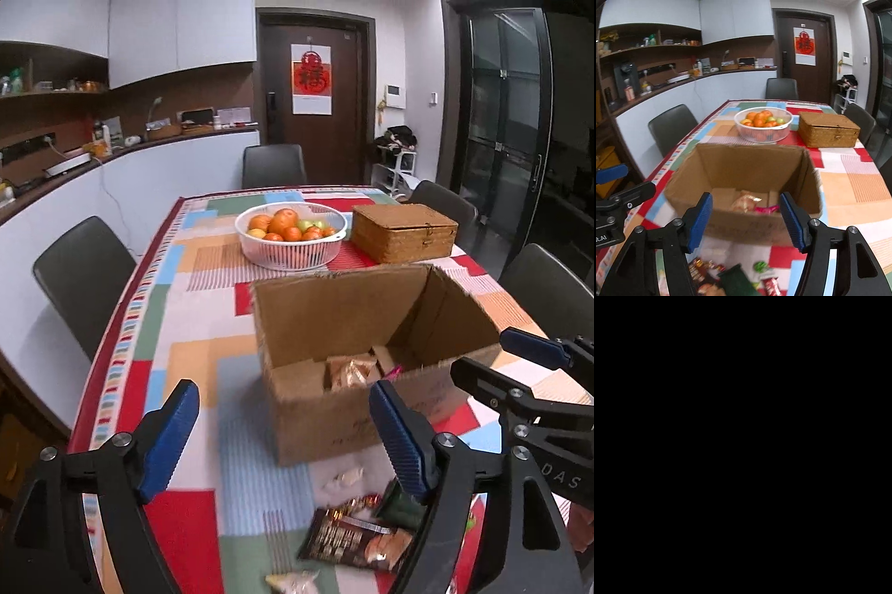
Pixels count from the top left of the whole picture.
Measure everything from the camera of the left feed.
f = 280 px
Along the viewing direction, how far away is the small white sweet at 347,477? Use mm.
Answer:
253 millimeters
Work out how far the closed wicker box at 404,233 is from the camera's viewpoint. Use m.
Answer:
0.580 meters
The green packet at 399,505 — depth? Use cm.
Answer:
21.8 centimeters
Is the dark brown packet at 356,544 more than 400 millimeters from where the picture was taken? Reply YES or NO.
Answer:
NO
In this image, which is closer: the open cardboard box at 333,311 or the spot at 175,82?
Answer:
the open cardboard box at 333,311
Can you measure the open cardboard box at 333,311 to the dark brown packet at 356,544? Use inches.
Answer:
10.4 inches
